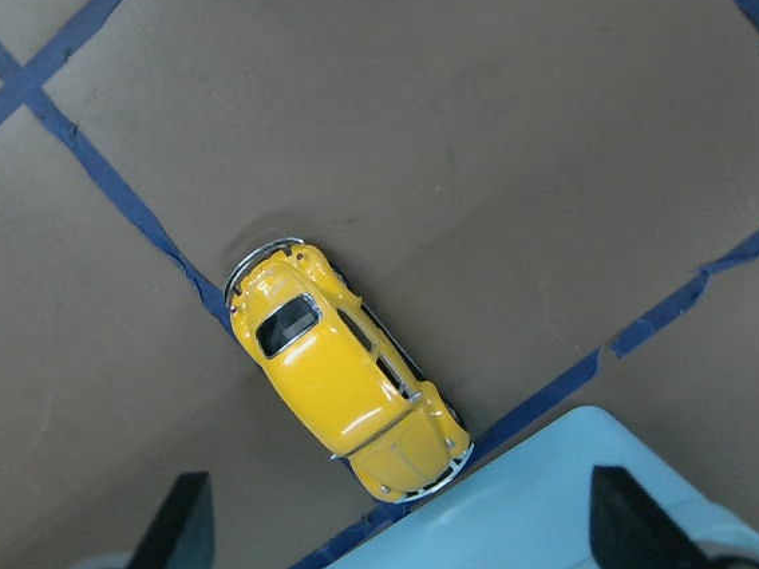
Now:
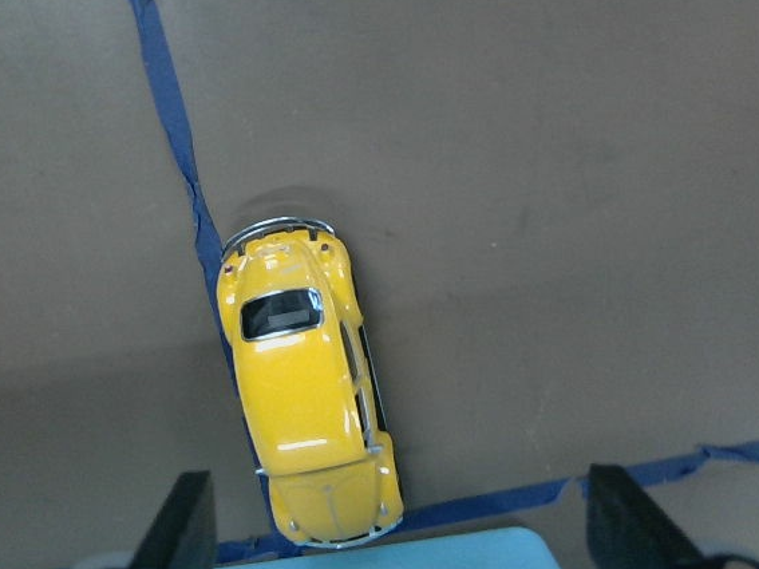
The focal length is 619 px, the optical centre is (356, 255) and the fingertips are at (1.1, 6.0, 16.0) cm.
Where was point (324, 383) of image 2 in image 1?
[348, 365]
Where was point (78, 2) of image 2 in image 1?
[23, 160]
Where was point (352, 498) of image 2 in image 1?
[419, 445]
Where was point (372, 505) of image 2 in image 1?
[439, 443]
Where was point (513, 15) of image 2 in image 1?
out of view
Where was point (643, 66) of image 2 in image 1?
out of view
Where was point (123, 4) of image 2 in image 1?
[57, 144]
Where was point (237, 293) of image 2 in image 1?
[249, 326]
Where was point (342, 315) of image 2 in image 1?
[337, 304]
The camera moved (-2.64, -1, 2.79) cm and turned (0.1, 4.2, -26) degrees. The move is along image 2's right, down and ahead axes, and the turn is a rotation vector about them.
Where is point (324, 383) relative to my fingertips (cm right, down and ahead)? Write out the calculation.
In image 1: (348, 365)
Lens distortion: small
Without the rotation = (348, 365) rotated by (-0.1, -4.2, 26) degrees = (256, 342)
Parallax in x = 256 - 324 = -68 px
Pixels from centre = 256 - 356 = -100 px
Depth = (focal length * move right - pixels from centre * move ahead) / parallax = (619 * (-2.64) - (-100) * 2.79) / (-68) = (-1634.16 - (-279)) / (-68) = -1355.16 / (-68) = 19.9 cm
Right of the camera = (x - centre x) * depth / focal length = (324 - 356) * 19.9 / 619 = -1.0 cm
Down from the camera = (y - centre y) * depth / focal length = (383 - 255) * 19.9 / 619 = 4.1 cm
Offset = (right, down, depth) - fingertips = (-1.0, 4.1, 19.9) - (1.1, 6.0, 16.0) = (-2.1, -1.9, 3.9) cm
Would the fingertips close on that exact spot? no
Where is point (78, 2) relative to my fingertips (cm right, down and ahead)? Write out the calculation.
In image 1: (23, 160)
Lens distortion: small
Without the rotation = (23, 160) rotated by (-0.1, -4.2, 26) degrees = (43, 5)
Parallax in x = 43 - 78 = -35 px
Pixels from centre = 43 - 356 = -313 px
Depth = (focal length * move right - pixels from centre * move ahead) / parallax = (619 * (-2.64) - (-313) * 2.79) / (-35) = (-1634.16 - (-873.27)) / (-35) = -760.89 / (-35) = 21.7 cm
Right of the camera = (x - centre x) * depth / focal length = (78 - 356) * 21.7 / 619 = -9.7 cm
Down from the camera = (y - centre y) * depth / focal length = (2 - 255) * 21.7 / 619 = -8.9 cm
Offset = (right, down, depth) - fingertips = (-9.7, -8.9, 21.7) - (1.1, 6.0, 16.0) = (-10.8, -14.9, 5.7) cm
Would the fingertips close on that exact spot? no
